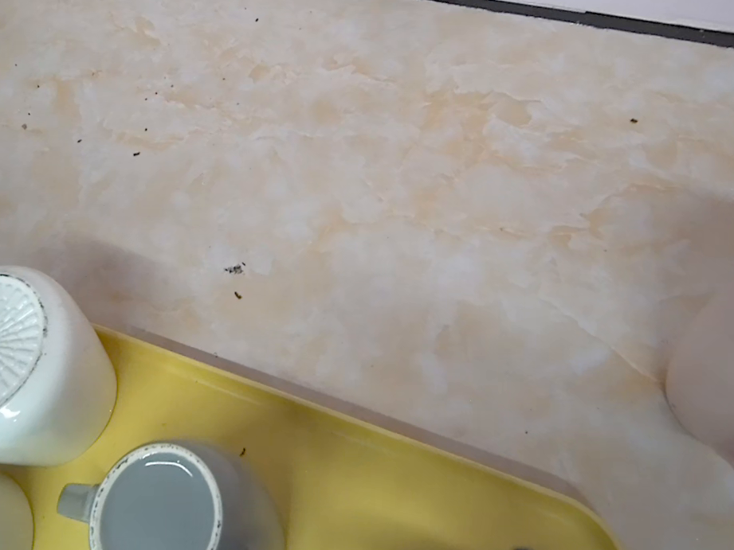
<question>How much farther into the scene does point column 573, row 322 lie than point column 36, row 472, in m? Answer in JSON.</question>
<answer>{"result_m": 0.071}</answer>
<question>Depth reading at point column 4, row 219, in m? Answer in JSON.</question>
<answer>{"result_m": 0.366}</answer>
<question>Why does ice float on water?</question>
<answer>Ice is less dense than liquid water.</answer>
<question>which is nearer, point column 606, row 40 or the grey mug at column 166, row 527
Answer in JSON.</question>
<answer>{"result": "grey mug at column 166, row 527"}</answer>
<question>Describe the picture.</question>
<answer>Upside-down cups sit on a yellow tray on a beige and cream mottled surface scattered with small dark specks.</answer>
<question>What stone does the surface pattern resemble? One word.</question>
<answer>Marble</answer>
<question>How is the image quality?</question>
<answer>Slightly soft, with even lighting</answer>
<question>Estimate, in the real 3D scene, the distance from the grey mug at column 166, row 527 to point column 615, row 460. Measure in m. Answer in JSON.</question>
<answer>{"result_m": 0.239}</answer>
